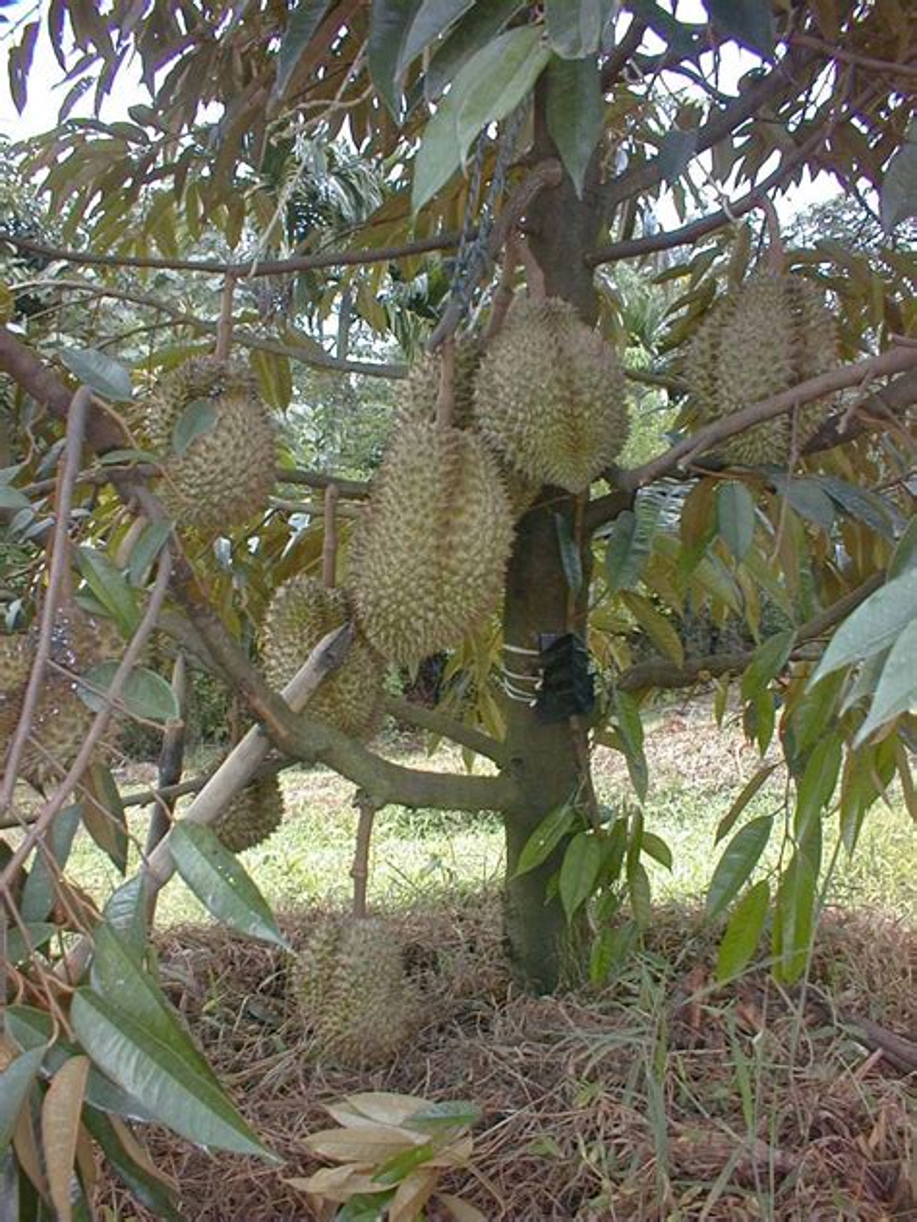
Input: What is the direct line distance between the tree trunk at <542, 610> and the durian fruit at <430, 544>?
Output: 0.40 m
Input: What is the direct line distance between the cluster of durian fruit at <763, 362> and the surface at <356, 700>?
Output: 0.60 m
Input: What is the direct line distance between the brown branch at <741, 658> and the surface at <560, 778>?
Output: 0.29 m
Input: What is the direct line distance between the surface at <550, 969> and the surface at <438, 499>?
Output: 0.72 m
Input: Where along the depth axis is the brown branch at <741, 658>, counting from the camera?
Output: 2.18 m
